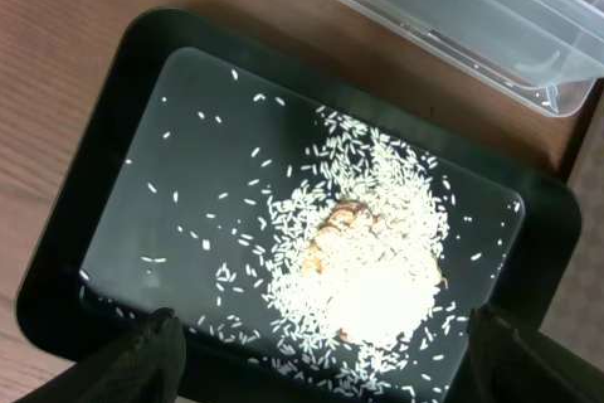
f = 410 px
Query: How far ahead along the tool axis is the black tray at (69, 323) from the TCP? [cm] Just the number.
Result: 10.2
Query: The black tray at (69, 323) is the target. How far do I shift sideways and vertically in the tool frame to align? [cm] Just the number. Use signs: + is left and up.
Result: (14.4, -10.2)
